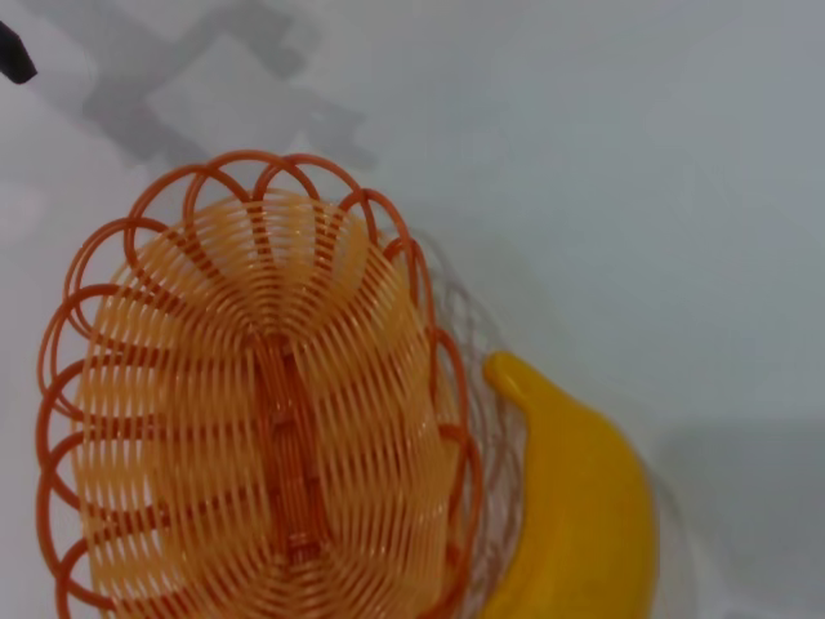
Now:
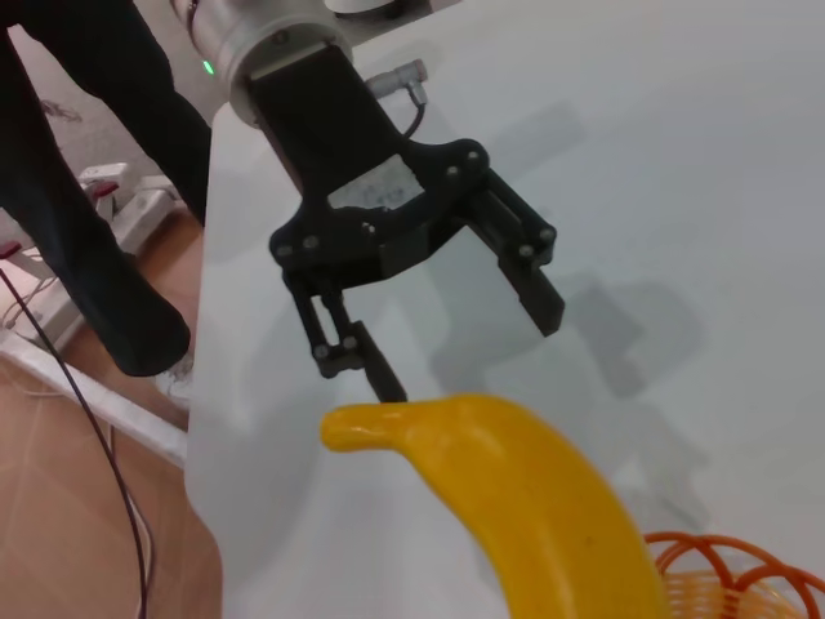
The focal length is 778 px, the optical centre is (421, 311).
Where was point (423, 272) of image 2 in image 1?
out of view
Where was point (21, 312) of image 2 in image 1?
out of view
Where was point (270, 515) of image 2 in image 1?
out of view
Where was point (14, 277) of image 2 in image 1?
out of view
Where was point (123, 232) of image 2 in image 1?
out of view
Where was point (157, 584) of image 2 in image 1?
out of view
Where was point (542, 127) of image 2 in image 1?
out of view
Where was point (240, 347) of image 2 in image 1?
out of view
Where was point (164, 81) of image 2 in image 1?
out of view
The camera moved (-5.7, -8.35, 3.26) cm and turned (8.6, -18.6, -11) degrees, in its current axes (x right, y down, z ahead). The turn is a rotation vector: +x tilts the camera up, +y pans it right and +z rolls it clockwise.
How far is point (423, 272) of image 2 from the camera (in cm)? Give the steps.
In image 1: out of view, so can't triangulate
Depth ≈ 46.6 cm
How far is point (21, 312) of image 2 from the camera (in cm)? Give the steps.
In image 1: out of view, so can't triangulate
Depth ≈ 185.1 cm
